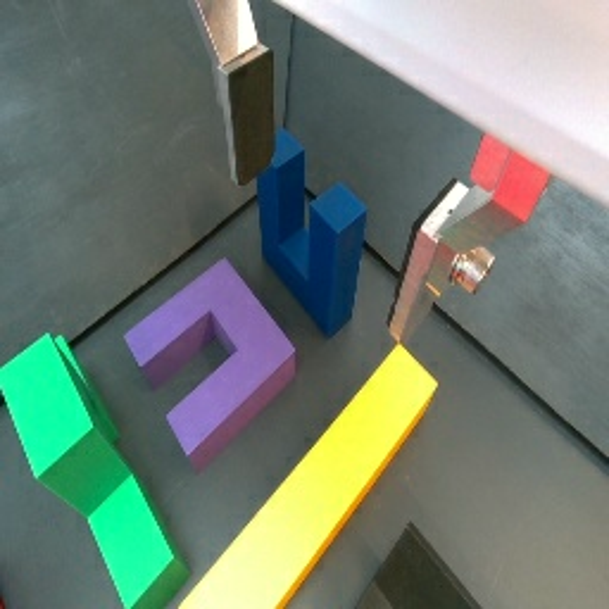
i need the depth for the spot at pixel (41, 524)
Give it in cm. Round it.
26 cm.
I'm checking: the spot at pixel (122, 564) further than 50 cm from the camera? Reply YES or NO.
NO.
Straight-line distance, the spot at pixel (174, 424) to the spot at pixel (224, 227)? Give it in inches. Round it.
7 in.
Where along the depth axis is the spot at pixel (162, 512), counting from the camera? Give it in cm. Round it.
27 cm.
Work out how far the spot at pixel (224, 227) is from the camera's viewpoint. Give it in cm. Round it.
40 cm.
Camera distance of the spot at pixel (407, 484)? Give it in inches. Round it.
11 in.
